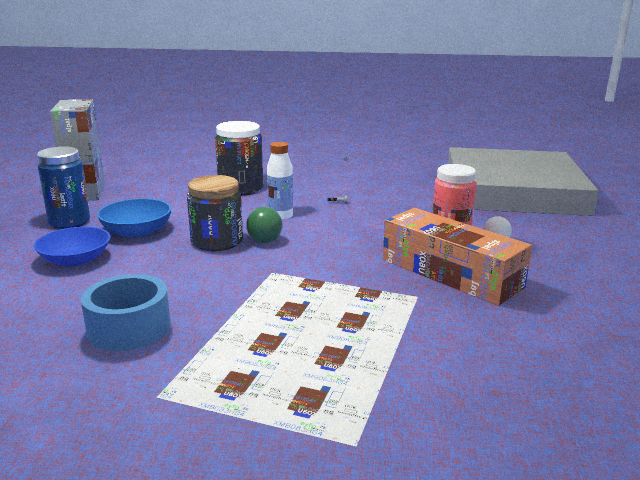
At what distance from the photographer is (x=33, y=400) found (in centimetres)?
61.9

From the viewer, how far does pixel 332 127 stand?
1.690 meters

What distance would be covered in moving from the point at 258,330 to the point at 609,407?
0.388 m

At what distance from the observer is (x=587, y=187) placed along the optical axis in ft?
3.573

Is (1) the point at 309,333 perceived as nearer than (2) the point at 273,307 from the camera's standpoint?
Yes

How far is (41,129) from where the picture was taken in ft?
5.394

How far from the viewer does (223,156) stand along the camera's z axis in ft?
3.770

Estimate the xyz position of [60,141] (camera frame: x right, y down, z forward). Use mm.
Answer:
(-460, -175, 1095)

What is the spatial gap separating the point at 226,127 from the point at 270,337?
0.543 meters

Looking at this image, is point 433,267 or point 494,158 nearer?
point 433,267

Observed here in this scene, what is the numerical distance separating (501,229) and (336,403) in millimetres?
466

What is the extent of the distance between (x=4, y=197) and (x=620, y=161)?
1.306 m

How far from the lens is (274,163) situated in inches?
40.75

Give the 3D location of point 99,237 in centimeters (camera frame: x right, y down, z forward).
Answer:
(-33.7, -0.4, 94.4)

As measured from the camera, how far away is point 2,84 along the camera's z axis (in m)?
2.261

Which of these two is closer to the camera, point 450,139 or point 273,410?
point 273,410

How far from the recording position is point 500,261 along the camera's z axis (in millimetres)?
778
